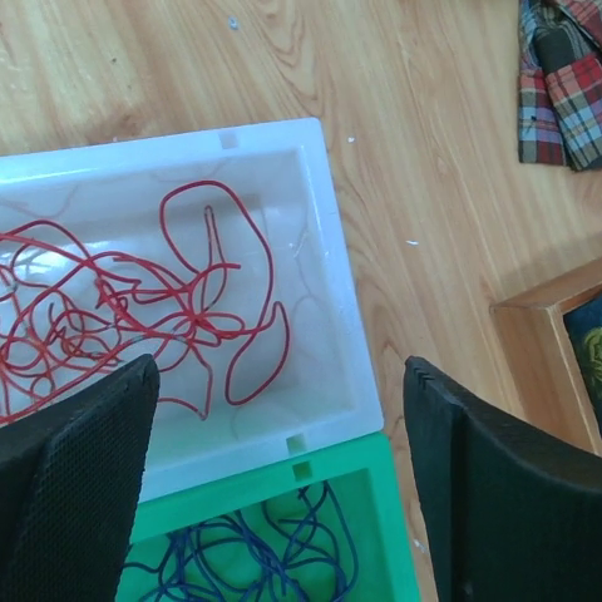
Do you know how far the fingertips are from the green bin at (368, 477) in millimetres?

about 77mm

Advance the TCP 30mm along its approach direction: would it remain short of the white bin at (349, 314)? True or false?

true

How far do I shift left or right to line up with the white bin at (349, 314) in millimetres?

right by 23mm

